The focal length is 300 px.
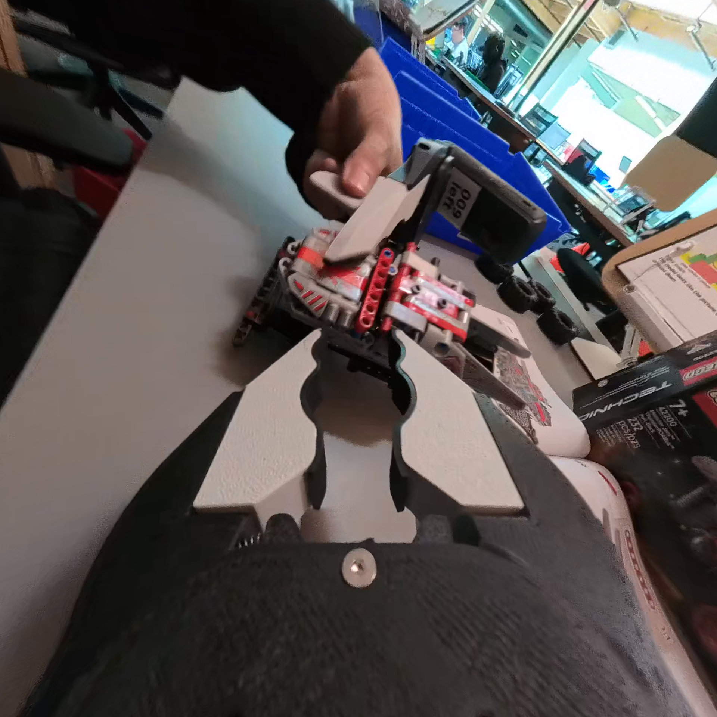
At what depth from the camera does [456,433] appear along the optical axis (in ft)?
0.260

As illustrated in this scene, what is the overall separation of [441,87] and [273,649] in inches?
38.85

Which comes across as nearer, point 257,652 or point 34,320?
point 257,652

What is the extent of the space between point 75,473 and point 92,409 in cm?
2.8

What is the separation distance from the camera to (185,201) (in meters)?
0.242

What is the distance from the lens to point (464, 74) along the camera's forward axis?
2.859 meters

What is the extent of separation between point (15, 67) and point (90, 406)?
2.917 feet

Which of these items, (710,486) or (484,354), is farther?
(710,486)

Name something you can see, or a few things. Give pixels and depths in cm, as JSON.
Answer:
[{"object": "model", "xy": [388, 295], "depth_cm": 15.7}, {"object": "open instruction booklet", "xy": [516, 372], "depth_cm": 33.8}, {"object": "black lego box", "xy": [651, 427], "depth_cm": 26.9}, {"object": "grey table", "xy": [136, 310], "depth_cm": 17.4}]

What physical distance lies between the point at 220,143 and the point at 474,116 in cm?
77.1

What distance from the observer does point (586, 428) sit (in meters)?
0.314

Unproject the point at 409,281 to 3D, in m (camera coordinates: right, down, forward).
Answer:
(0.026, -0.040, 0.156)

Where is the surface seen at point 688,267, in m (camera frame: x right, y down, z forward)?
(0.409, -0.112, 0.373)

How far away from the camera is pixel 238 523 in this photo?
59 millimetres

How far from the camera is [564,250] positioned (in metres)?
2.040

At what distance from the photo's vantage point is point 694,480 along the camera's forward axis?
24.3 cm

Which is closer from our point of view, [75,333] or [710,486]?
[75,333]

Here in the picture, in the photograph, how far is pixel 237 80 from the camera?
0.228 m
